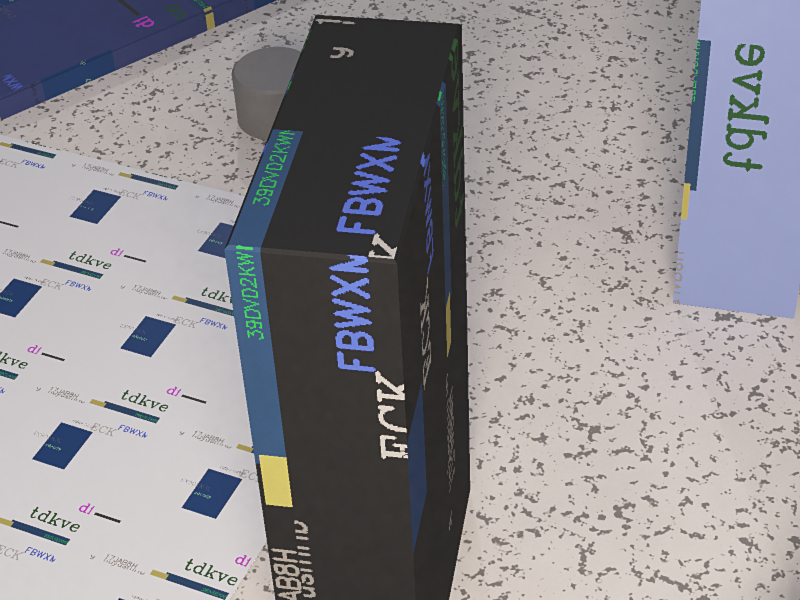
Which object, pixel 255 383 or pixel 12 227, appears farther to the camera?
pixel 12 227

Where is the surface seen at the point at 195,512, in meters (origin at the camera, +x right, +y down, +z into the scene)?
(-0.065, 0.068, 0.532)

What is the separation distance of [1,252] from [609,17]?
0.285 m

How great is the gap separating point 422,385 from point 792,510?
174 mm

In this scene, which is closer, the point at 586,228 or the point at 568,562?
the point at 568,562

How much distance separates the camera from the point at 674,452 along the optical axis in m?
0.544

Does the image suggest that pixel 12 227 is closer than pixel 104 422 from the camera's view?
No

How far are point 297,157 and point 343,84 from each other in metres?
0.030

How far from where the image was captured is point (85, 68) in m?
0.710

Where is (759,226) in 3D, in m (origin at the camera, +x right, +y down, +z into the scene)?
(0.121, -0.025, 0.564)

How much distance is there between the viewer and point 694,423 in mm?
553

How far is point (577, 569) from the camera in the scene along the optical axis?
0.510 m

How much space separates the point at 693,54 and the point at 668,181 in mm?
89

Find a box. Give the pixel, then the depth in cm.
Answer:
[359, 314], 36.2 cm

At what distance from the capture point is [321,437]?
391mm

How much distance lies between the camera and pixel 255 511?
532mm

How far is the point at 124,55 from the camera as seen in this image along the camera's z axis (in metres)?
0.719

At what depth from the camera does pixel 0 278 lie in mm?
621
